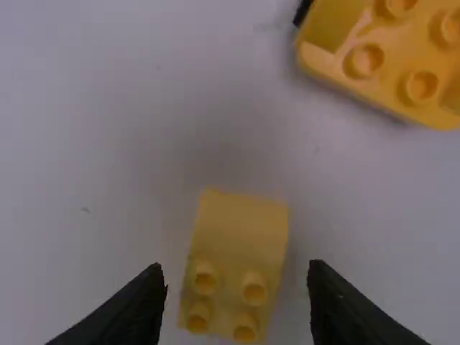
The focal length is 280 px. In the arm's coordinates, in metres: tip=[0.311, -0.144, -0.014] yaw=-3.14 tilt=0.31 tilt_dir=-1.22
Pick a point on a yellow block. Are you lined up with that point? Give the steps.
Yellow block: at (236, 241)
Spot straight below the gripper: (237, 277)
Gap right in the picture: about 0.000 m
Gap up in the picture: about 0.014 m
Picture right, in the arm's axes = (cos(yaw), sin(yaw)) = (cos(-3.14), sin(-3.14)) = (-1.000, -0.002)
Picture up, in the arm's axes = (-sin(yaw), cos(yaw)) = (0.002, -1.000)
Move = gap right * picture right + gap up * picture up = 0.000 * (-1.000, -0.002) + 0.014 * (0.002, -1.000) = (0.000, -0.014) m
New position = tip + move = (0.311, -0.144) + (0.000, -0.014) = (0.311, -0.158) m
Length of the move = sqrt(0.000^2 + (-0.014)^2) = 0.014 m
Lined up (within 0.02 m)? 0.014 < 0.02, so yes
